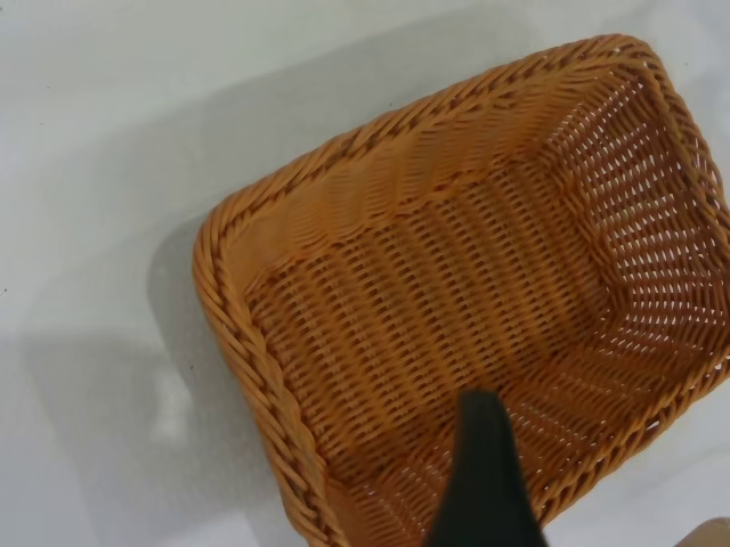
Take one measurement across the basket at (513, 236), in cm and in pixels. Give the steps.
Physical size ~ 20.6 cm
Edges: (407, 107), (568, 505)
Apparent size = sqrt((568 - 407)**2 + (505 - 107)**2) = 429 px
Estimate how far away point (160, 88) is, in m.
0.377
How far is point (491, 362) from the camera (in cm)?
42.2
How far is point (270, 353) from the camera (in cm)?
37.2
